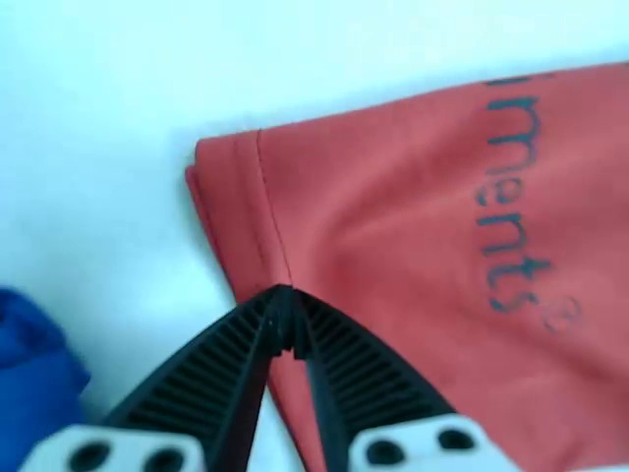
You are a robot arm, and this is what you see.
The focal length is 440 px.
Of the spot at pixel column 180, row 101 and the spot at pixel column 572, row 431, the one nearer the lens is the spot at pixel column 180, row 101.
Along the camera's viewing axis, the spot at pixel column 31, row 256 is 158 millimeters out.
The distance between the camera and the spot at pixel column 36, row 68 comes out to 136 millimeters.
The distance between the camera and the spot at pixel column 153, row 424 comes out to 82 millimeters.
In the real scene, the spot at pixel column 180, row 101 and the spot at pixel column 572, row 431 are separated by 182 millimeters, point to point.
